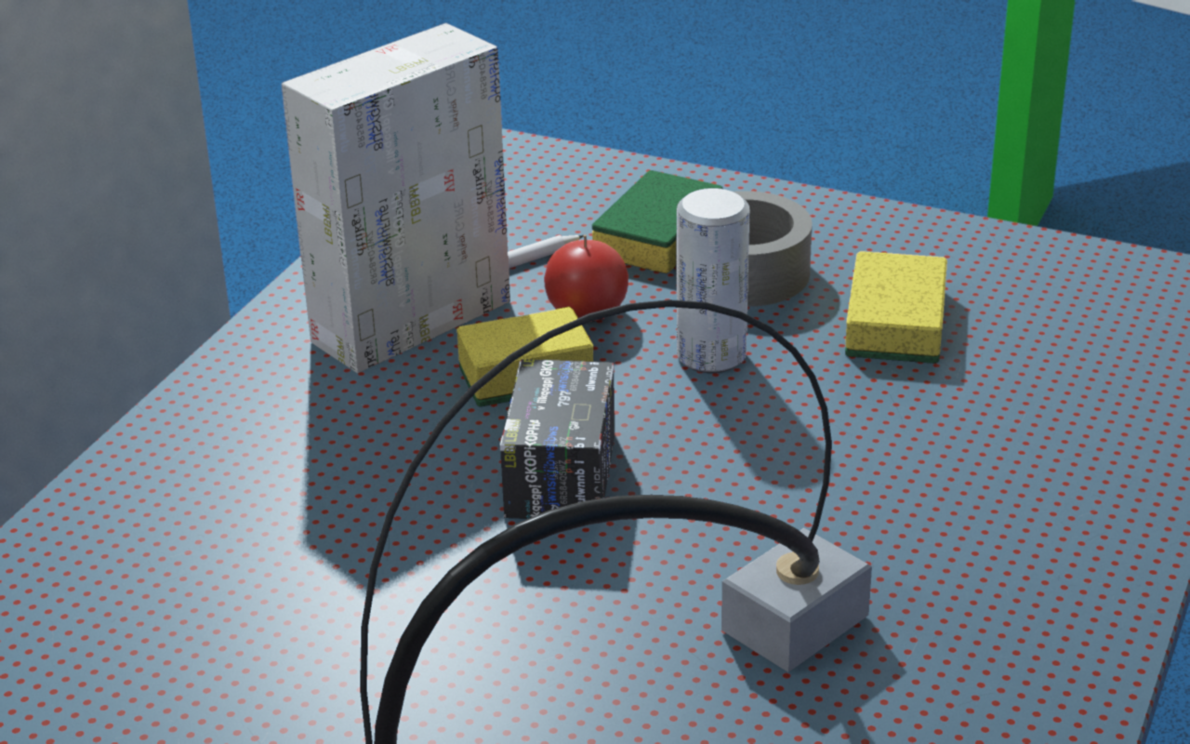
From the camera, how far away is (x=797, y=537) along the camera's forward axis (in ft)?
3.866

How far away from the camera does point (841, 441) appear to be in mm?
1490

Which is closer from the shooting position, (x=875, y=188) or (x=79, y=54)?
(x=79, y=54)

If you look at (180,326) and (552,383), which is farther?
(180,326)

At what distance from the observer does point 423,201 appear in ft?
5.089

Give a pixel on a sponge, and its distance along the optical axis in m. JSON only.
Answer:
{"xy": [510, 337], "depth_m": 1.546}

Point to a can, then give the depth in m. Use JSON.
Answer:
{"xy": [712, 278], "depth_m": 1.517}

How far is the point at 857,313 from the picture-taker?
5.165 feet

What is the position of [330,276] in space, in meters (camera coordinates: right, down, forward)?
(-0.198, -0.071, 1.550)

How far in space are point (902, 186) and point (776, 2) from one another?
0.758 meters

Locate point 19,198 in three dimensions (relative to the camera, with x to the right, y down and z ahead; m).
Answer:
(-0.511, -0.154, 1.837)

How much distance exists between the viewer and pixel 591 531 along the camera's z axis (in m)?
1.406

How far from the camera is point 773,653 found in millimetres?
1283

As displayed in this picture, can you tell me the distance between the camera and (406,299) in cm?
158.0

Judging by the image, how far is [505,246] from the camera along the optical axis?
1.631 metres

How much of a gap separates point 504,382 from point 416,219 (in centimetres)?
14.2

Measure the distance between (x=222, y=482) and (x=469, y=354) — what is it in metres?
0.205

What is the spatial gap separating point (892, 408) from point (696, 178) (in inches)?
15.36

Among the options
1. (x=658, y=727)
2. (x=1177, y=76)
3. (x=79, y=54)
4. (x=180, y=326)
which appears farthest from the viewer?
(x=1177, y=76)
